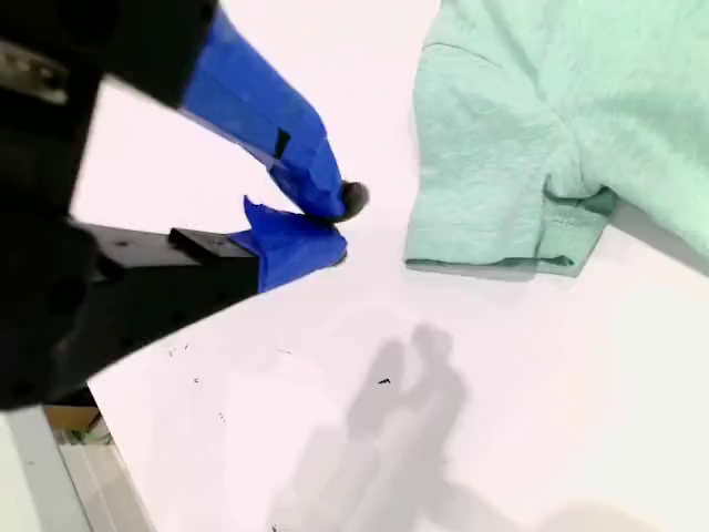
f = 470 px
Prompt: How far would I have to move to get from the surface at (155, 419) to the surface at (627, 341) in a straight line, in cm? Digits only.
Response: 24.3

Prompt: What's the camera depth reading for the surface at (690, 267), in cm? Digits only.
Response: 14.8

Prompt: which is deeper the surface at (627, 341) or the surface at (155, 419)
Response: surface at (155, 419)

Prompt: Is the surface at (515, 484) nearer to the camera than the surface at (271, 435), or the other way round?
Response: surface at (515, 484)

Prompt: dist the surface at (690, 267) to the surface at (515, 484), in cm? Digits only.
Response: 9.1

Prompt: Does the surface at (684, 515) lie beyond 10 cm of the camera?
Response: Yes

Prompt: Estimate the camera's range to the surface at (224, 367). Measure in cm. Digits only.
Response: 25.2

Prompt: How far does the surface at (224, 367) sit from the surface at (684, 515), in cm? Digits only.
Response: 20.3

